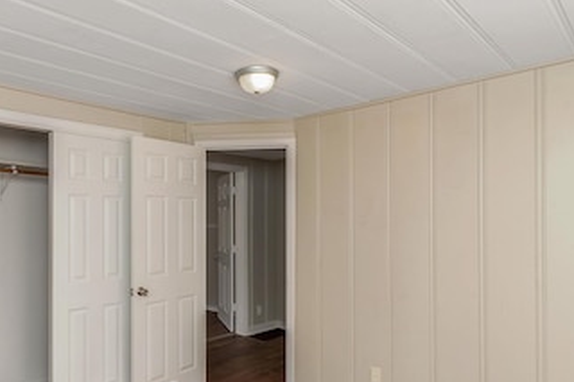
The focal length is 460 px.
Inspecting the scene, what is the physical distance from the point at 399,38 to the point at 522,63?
0.84 meters

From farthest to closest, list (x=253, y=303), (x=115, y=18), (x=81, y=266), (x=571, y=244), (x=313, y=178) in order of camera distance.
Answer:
(x=253, y=303) > (x=313, y=178) > (x=81, y=266) > (x=571, y=244) > (x=115, y=18)

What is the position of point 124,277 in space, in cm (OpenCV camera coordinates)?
(-125, 66, 336)

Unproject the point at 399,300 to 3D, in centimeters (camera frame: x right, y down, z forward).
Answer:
(73, 75, 317)

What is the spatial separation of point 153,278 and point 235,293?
2370mm

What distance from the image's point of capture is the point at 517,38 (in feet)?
7.60

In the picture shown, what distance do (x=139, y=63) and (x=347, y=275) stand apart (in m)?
2.04

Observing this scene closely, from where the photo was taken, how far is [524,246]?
2725 millimetres

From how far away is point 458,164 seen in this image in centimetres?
298

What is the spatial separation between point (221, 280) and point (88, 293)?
116 inches

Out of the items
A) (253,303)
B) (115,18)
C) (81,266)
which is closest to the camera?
(115,18)

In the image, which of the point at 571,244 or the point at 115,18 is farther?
the point at 571,244

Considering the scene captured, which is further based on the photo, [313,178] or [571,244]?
[313,178]

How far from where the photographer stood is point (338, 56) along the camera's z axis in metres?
2.46

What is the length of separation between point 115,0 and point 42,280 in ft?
9.03

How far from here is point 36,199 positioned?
11.9ft

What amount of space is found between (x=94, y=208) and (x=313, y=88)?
5.66ft

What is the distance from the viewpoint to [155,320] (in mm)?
3363

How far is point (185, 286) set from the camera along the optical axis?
3.62m

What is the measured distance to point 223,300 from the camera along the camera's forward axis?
19.5 feet

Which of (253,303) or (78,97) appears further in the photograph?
(253,303)

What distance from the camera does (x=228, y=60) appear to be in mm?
2421

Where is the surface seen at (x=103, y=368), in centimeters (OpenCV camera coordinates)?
(-136, 131, 318)
